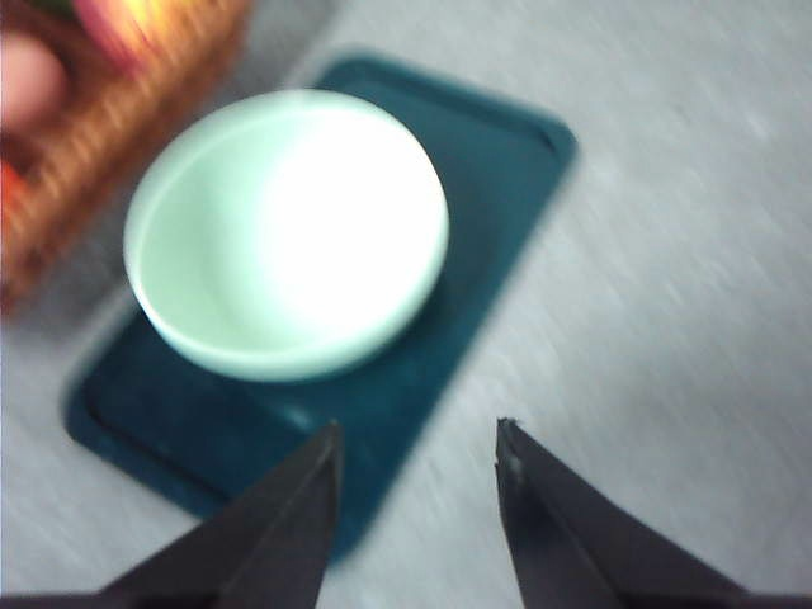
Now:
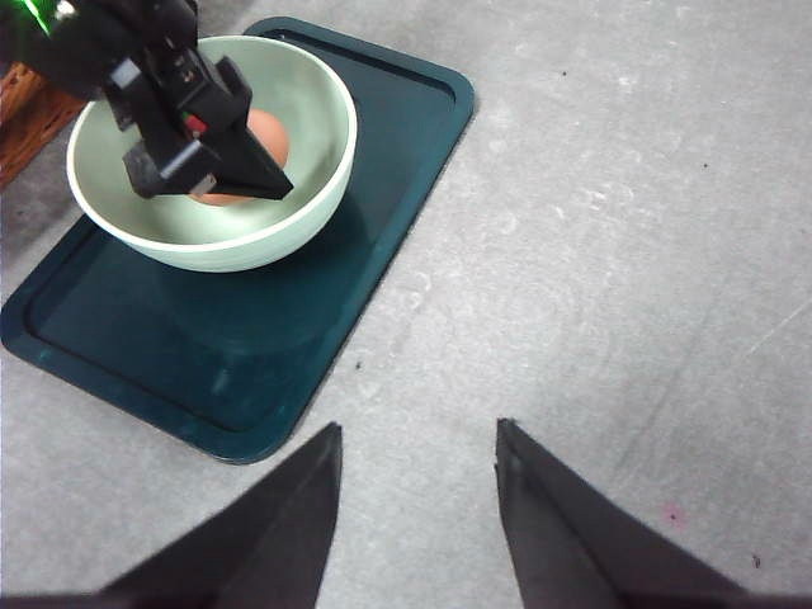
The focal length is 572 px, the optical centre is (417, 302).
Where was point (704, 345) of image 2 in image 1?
out of view
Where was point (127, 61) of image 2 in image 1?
moved
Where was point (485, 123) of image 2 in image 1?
[584, 175]
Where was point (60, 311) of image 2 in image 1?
[123, 390]
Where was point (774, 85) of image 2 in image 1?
out of view
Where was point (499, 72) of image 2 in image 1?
[602, 111]
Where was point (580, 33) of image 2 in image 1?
[702, 60]
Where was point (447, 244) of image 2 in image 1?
[536, 325]
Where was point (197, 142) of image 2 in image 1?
moved
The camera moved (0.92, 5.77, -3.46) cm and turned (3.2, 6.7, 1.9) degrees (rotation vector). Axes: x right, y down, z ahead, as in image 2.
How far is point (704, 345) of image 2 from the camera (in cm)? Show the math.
Match in image 1: out of view, so can't triangulate
Depth by eye: about 29.2 cm
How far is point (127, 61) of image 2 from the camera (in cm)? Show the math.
Match in image 1: it moved, so can't triangulate
Depth by eye: about 20.6 cm
